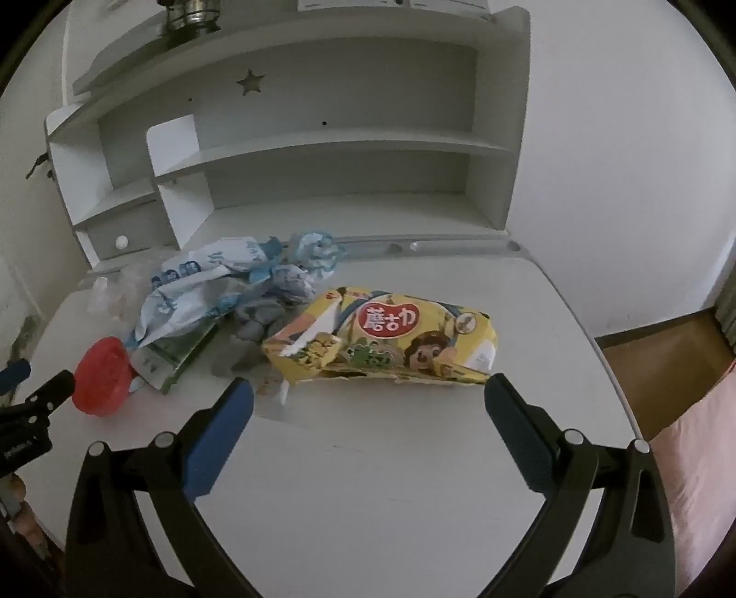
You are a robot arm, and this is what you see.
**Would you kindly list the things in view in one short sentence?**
A white desk with shelves holds a torn yellow snack box, crumpled plastic packaging, a green and white packet and a round red object, with black gripper jaws in front.

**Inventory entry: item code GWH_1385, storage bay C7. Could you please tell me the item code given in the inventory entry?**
The item code is GWH_1385.

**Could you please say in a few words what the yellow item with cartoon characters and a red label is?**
A torn snack box

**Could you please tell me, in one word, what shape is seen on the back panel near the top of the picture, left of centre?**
Star

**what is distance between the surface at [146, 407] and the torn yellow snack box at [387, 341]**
219 mm.

